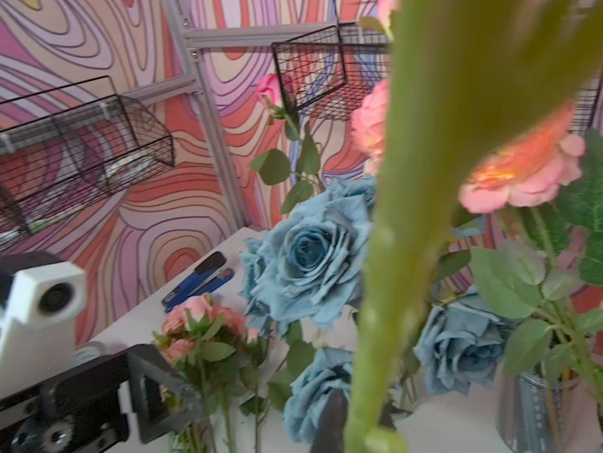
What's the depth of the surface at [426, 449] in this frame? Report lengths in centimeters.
~47.5 centimetres.
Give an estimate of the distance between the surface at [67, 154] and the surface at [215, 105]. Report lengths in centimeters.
~31.4 centimetres.
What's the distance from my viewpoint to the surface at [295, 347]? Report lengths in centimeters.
~29.4 centimetres.
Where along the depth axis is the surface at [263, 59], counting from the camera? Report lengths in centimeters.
~73.6 centimetres.
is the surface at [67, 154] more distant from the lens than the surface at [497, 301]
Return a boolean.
True
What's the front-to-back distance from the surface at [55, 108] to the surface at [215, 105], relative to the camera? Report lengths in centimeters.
~19.6 centimetres.
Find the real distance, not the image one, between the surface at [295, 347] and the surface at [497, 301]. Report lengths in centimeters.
~15.6 centimetres.
